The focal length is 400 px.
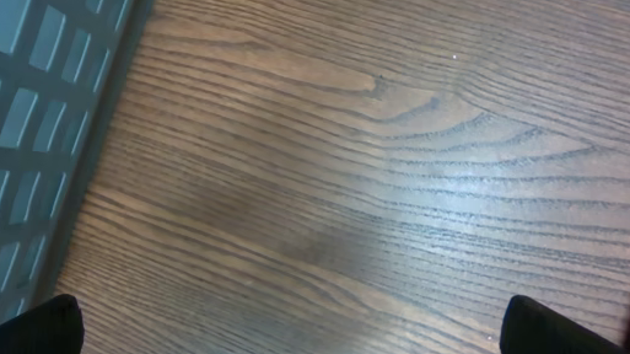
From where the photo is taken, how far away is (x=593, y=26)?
25.2 cm

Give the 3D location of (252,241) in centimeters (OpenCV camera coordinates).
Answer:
(-4.0, 4.1, 25.1)

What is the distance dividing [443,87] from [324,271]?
5.32 inches

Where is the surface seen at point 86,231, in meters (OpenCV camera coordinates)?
(-0.153, 0.037, 0.255)

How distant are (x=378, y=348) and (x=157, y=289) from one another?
144mm

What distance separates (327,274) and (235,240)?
6.2 centimetres

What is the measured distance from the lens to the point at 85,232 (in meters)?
0.26

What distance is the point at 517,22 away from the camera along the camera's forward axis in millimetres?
253

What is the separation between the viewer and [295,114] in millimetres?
254

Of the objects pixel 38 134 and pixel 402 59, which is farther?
pixel 402 59

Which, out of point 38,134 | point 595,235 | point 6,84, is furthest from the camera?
point 595,235

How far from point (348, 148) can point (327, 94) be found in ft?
0.12

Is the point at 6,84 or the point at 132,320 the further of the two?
the point at 132,320

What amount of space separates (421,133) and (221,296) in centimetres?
16.2

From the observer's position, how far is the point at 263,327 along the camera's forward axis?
0.25 meters

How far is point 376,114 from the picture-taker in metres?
0.25

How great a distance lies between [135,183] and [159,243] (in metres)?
0.04

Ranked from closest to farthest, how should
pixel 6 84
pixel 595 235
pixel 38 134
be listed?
pixel 6 84 < pixel 38 134 < pixel 595 235

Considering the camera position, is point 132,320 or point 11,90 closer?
point 11,90

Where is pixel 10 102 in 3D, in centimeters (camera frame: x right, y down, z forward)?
(-12.3, -3.0, 15.1)

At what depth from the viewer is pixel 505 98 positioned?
25.1cm

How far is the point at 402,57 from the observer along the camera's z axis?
0.25 metres

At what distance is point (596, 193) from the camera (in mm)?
246
